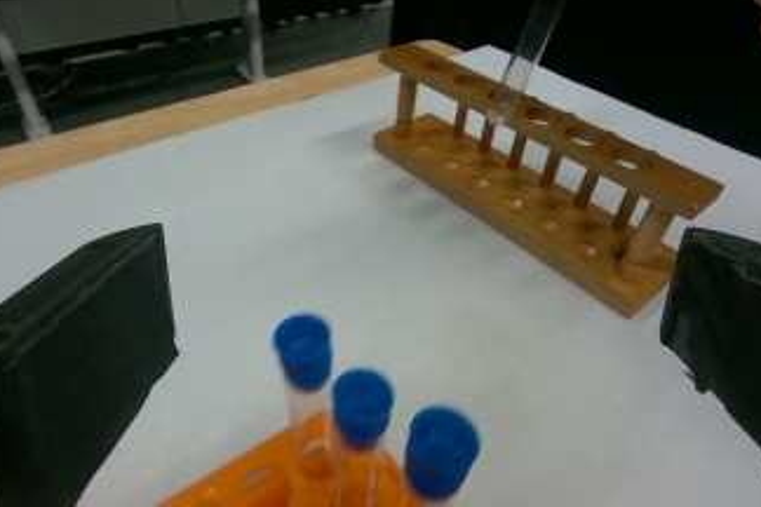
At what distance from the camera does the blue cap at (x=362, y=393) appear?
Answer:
From the viewpoint of this photo, the blue cap at (x=362, y=393) is 13.2 centimetres away.
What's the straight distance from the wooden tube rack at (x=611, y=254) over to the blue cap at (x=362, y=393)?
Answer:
distance from the wooden tube rack at (x=611, y=254) to the blue cap at (x=362, y=393) is roughly 25.4 centimetres
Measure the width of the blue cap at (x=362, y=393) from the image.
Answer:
Measured across, the blue cap at (x=362, y=393) comes to 1.4 centimetres.
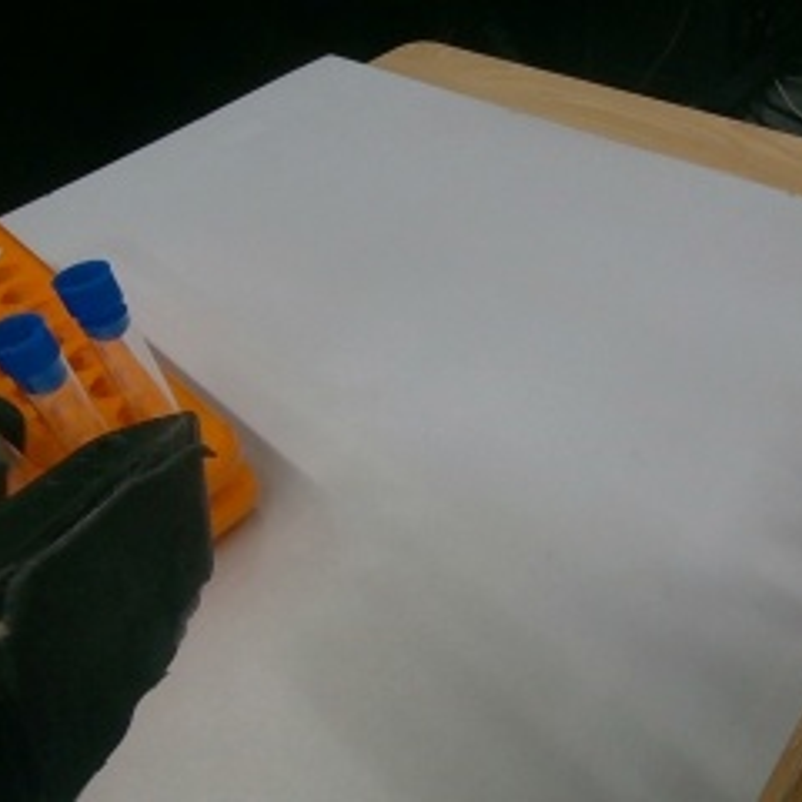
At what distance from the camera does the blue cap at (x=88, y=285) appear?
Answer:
From the viewpoint of this photo, the blue cap at (x=88, y=285) is 20.2 centimetres away.
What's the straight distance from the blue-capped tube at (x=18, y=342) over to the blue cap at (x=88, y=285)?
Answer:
distance from the blue-capped tube at (x=18, y=342) to the blue cap at (x=88, y=285) is roughly 2.4 centimetres
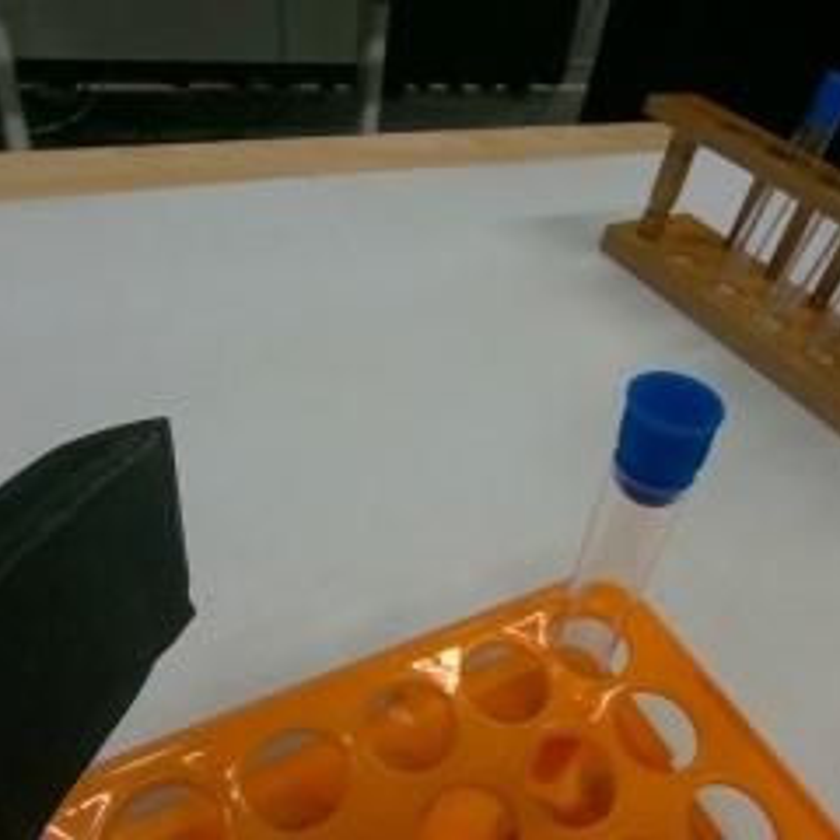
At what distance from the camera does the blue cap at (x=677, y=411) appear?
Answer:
From the viewpoint of this photo, the blue cap at (x=677, y=411) is 12.6 centimetres away.
